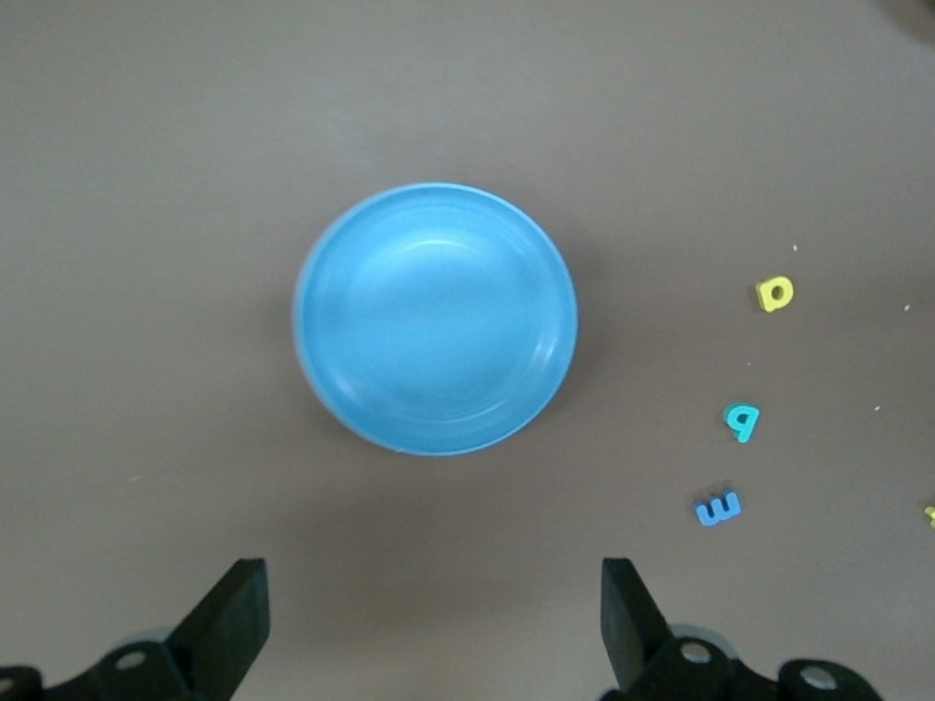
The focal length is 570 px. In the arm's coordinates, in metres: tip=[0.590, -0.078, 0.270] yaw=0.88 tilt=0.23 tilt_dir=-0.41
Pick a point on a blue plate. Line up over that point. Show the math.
Blue plate: at (436, 313)
Going straight down, the gripper lands at: (434, 332)
Gap right in the image ≈ 0.002 m
Gap up in the image ≈ 0.015 m
Image right, in the arm's axes = (cos(yaw), sin(yaw)) = (cos(0.88), sin(0.88)) = (0.637, 0.771)
Image up, in the arm's axes = (-sin(yaw), cos(yaw)) = (-0.771, 0.637)
Move = gap right * image right + gap up * image up = 0.002 * (0.637, 0.771) + 0.015 * (-0.771, 0.637) = (-0.010, 0.011) m
Goal = tip + move = (0.590, -0.078) + (-0.010, 0.011) = (0.580, -0.067) m
Length of the move = sqrt((-0.010)^2 + 0.011^2) = 0.015 m
Lined up before the move (within 0.02 m)? 0.015 < 0.02, so yes
